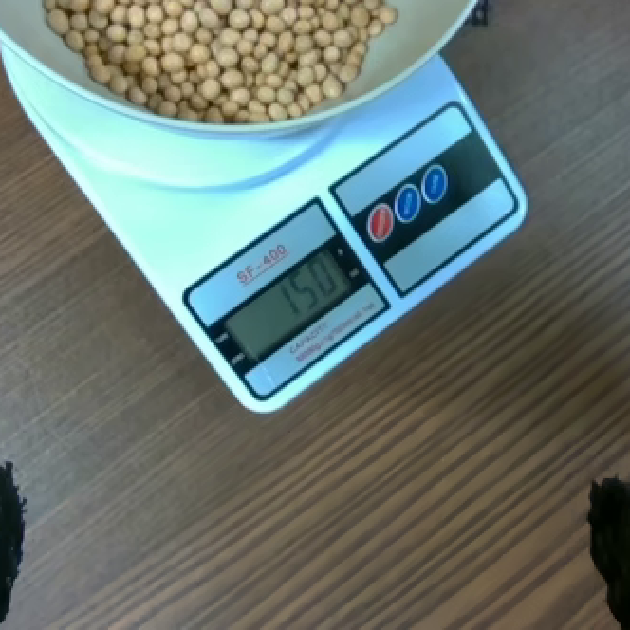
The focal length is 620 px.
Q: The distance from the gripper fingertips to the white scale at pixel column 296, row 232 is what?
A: 164 millimetres
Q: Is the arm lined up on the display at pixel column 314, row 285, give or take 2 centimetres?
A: No
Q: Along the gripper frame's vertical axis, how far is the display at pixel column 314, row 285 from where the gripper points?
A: 38 millimetres down
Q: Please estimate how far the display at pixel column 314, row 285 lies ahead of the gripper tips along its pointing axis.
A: 157 millimetres
